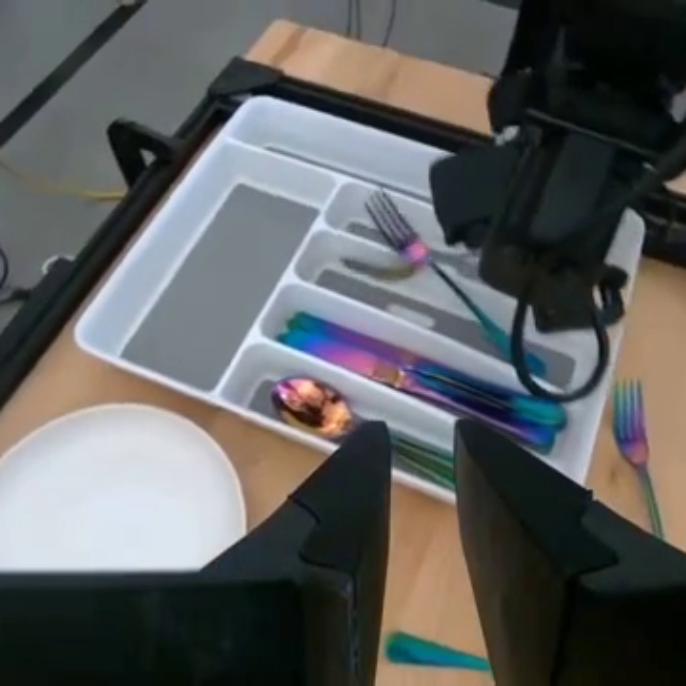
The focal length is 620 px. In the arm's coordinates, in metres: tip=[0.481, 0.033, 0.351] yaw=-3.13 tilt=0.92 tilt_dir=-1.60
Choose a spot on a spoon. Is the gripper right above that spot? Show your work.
Spoon: pixel (309, 401)
Going straight down, the gripper lands at: (366, 663)
Error right in the image ~ -0.044 m
Error up in the image ~ 0.176 m
Image right, in the arm's axes = (cos(yaw), sin(yaw)) = (cos(-3.13), sin(-3.13)) = (-1.000, -0.012)
Image up, in the arm's axes = (-sin(yaw), cos(yaw)) = (0.012, -1.000)
Move = error right * image right + error up * image up = -0.044 * (-1.000, -0.012) + 0.176 * (0.012, -1.000) = (0.046, -0.175) m
New position = tip + move = (0.481, 0.033) + (0.046, -0.175) = (0.527, -0.142) m
Distance to move = sqrt(0.046**2 + (-0.175)**2) = 0.181 m
Lined up (within 0.02 m)? 0.181 >= 0.02, so no
